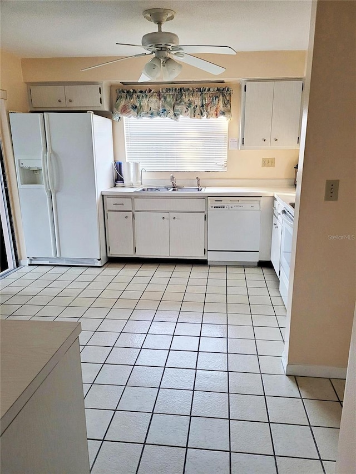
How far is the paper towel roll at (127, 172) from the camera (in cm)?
446.1
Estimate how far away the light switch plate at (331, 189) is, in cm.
187.2
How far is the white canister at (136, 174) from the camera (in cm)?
445.3
